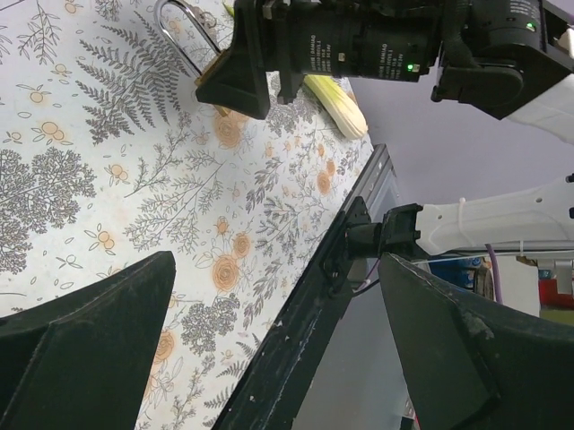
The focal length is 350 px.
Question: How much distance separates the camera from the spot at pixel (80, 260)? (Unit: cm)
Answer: 28.5

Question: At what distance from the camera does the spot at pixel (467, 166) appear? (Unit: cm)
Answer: 75.5

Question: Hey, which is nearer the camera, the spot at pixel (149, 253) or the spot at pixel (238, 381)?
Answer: spot at pixel (149, 253)

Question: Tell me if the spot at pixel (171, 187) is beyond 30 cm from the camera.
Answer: yes

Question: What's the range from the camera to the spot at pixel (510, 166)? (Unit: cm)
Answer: 71.4

